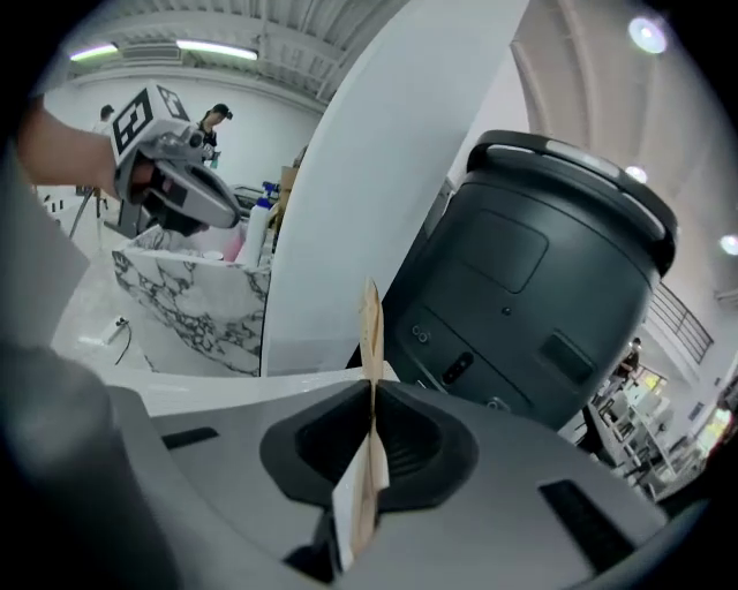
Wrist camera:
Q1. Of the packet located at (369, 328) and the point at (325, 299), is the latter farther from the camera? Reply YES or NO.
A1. YES

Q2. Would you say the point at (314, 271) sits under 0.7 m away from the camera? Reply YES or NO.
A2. YES

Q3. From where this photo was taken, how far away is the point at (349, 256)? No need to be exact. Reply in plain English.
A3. Its depth is about 0.33 m.

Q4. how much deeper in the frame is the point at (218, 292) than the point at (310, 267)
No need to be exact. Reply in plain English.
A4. About 0.06 m.

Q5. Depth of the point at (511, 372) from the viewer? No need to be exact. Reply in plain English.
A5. That's 0.26 m.

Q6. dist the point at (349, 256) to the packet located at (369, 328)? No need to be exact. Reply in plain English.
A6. Roughly 0.24 m.

